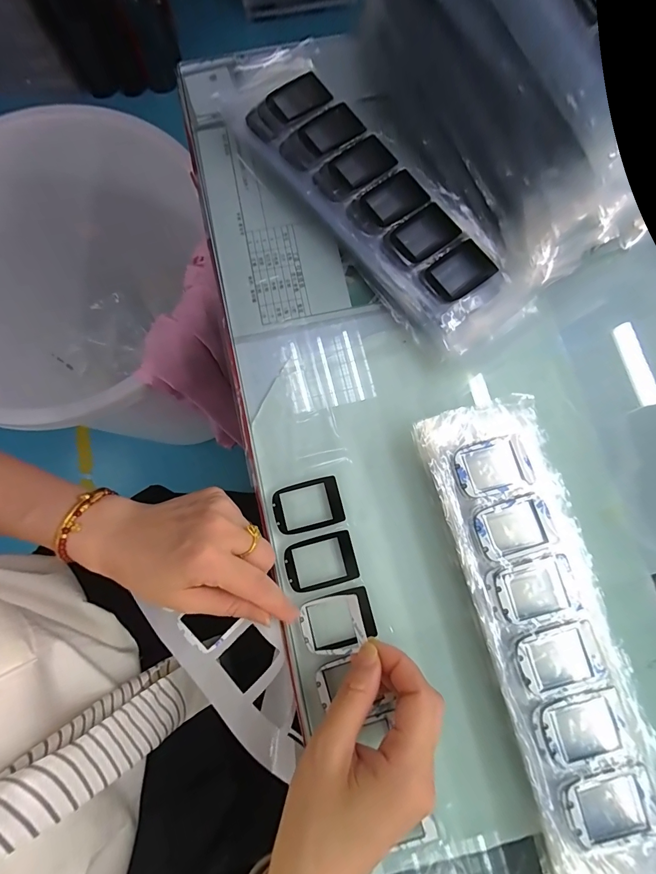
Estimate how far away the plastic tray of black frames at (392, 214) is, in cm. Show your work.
Edges: (270, 54), (476, 344)
True size ≈ 30.9 cm
Apparent size = √((476 − 270)² + (344 − 54)²) = 356 px
Focal length ≈ 370 px
Depth = focal length × true size ÷ apparent size = 370 × 30.9 ÷ 356 = 32.1 cm
